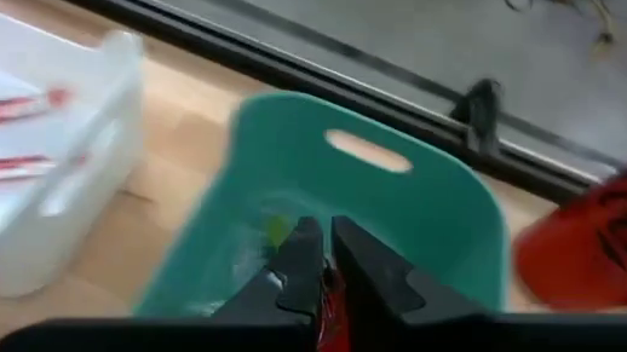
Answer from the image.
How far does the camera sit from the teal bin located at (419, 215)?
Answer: It's about 23 cm away.
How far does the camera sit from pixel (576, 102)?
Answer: It's about 183 cm away.
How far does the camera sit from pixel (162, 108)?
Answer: It's about 28 cm away.
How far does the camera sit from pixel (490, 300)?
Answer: It's about 18 cm away.
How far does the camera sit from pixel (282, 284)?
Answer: It's about 7 cm away.
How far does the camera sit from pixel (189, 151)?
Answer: It's about 27 cm away.
